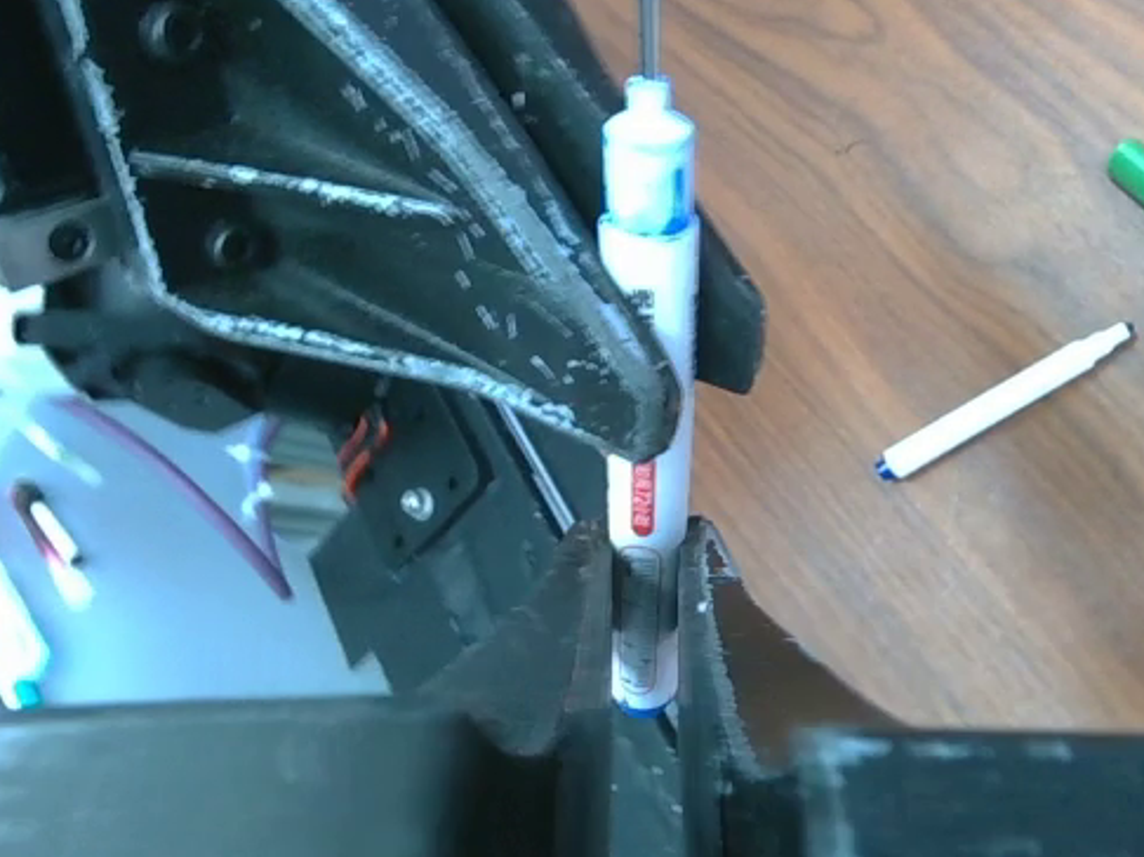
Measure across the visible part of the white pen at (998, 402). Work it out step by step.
Real size ≈ 8.5 cm
Edge pixels: (878, 473), (1131, 326)
Size in pixels = √((1131 - 878)² + (473 - 326)²) = 293 px
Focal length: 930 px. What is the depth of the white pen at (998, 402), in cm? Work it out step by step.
Distance = focal length · real size / size in pixels = 930 · 8.5 / 293 = 27.0 cm
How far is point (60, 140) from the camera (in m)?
0.132
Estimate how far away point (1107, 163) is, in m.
0.279
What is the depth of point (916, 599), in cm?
29.0
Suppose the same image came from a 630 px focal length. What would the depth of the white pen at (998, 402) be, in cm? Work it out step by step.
Distance = focal length · real size / size in pixels = 630 · 8.5 / 293 = 18.3 cm
